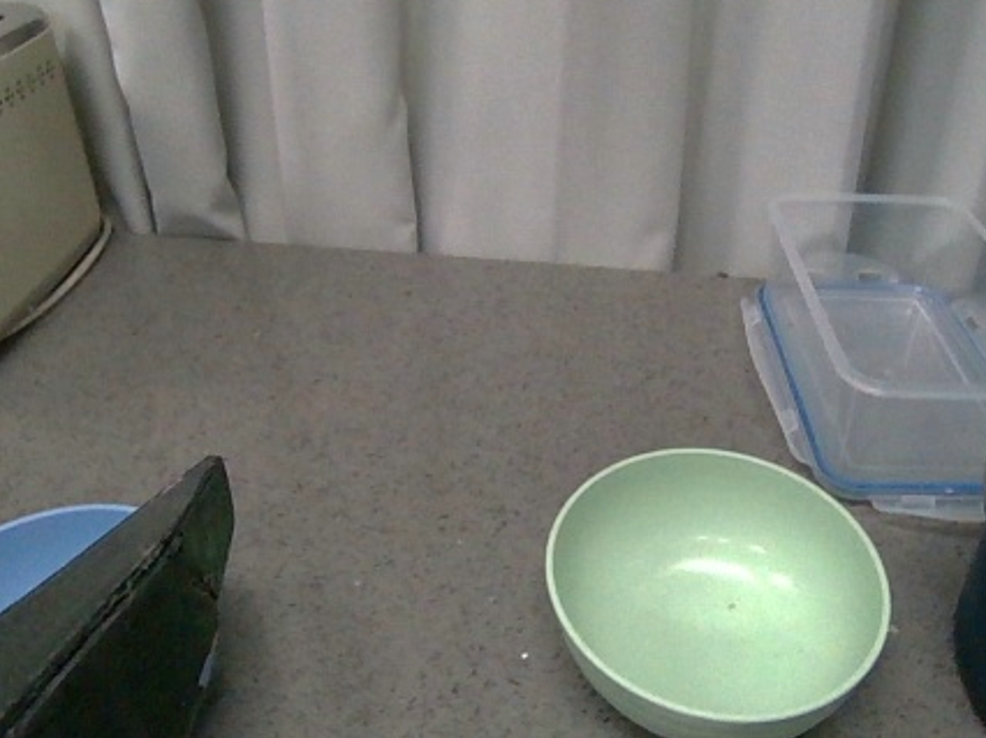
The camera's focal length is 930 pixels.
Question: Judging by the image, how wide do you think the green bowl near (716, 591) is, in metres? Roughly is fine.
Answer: 0.13 metres

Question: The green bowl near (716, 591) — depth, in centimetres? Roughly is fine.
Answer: 42 centimetres

